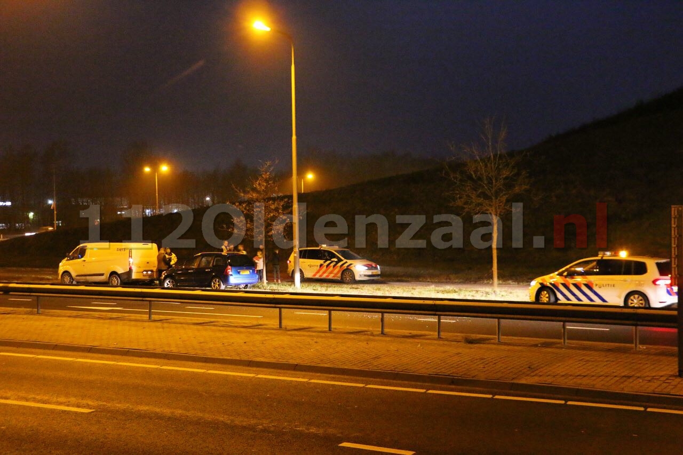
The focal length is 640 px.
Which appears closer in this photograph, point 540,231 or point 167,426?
point 167,426

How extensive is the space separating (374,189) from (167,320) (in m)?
39.8

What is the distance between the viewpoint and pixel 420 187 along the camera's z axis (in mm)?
51531

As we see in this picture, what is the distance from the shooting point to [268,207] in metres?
29.8

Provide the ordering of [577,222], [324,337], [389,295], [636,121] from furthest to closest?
[636,121]
[577,222]
[389,295]
[324,337]

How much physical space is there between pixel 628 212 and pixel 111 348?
34.9 m

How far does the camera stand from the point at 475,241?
1614 inches

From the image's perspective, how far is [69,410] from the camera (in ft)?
25.5

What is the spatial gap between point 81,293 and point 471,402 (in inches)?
465

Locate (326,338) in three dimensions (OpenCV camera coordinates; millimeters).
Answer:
(-300, 2188, 12703)

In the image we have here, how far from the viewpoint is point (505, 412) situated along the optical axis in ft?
25.1

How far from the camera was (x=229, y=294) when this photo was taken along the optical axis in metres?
14.7

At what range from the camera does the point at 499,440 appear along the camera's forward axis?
21.4 feet

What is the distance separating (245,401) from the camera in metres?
8.25

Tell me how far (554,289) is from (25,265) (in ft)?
142

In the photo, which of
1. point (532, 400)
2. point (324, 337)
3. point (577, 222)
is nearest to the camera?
point (532, 400)

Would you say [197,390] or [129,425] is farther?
[197,390]

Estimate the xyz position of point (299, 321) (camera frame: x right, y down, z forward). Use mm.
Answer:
(-1065, 2400, 16375)

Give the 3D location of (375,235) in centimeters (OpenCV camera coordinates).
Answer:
(243, 57, 4619)

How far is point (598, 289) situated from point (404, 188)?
35424 mm

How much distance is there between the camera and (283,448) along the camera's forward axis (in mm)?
6285

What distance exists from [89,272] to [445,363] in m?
22.0

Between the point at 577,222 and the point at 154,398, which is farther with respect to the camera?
the point at 577,222
